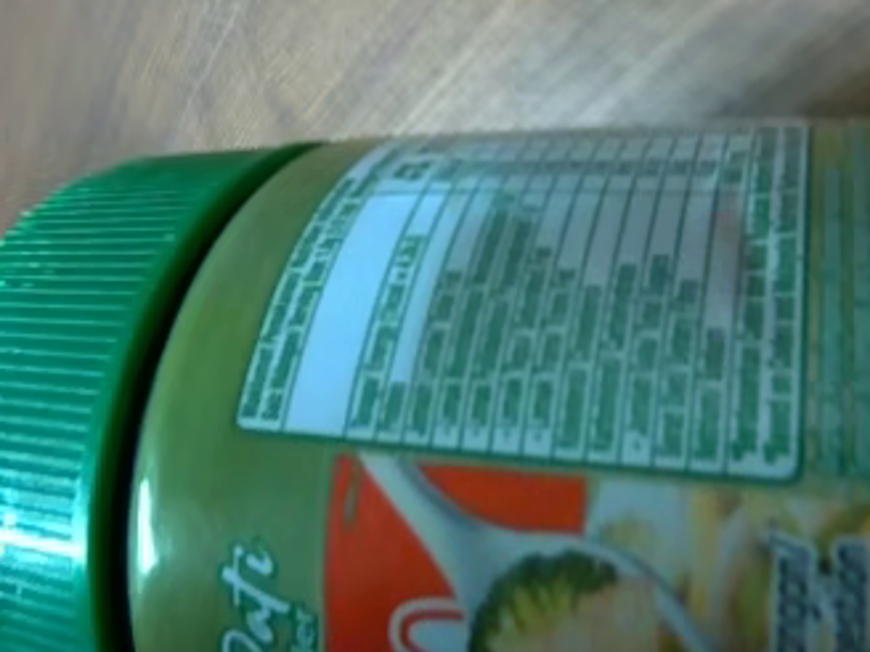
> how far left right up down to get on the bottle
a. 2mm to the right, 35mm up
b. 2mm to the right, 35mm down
a
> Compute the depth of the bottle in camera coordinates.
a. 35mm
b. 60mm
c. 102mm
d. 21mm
b
